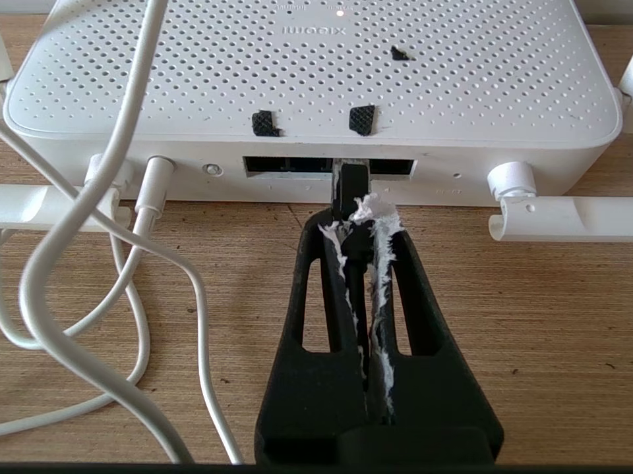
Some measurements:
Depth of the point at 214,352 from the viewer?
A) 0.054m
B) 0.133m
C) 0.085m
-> B) 0.133m
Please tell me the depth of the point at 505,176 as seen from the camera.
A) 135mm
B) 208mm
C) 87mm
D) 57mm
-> A) 135mm
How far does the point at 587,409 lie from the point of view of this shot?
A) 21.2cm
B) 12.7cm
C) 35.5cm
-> B) 12.7cm
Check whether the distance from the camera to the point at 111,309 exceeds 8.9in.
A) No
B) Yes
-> A) No
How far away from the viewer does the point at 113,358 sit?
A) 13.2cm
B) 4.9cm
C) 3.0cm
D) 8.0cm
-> A) 13.2cm
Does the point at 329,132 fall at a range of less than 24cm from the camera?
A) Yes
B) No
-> A) Yes
